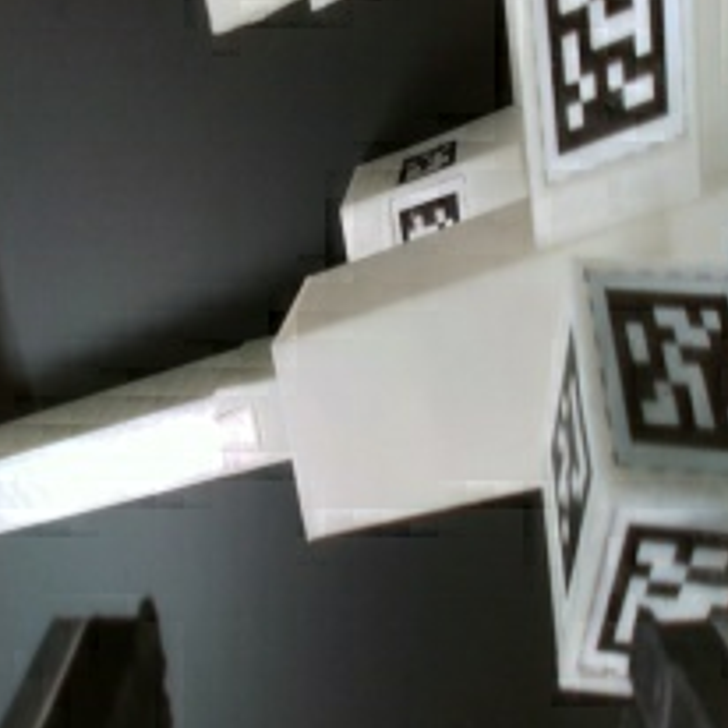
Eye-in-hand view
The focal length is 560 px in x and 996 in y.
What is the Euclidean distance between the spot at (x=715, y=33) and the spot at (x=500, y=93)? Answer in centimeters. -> 9.9
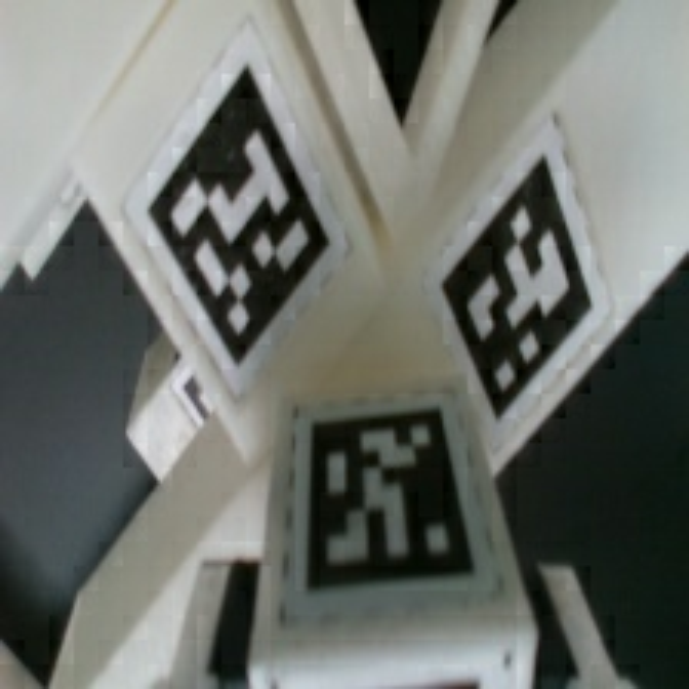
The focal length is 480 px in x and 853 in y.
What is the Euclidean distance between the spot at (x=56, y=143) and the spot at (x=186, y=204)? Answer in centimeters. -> 1.8
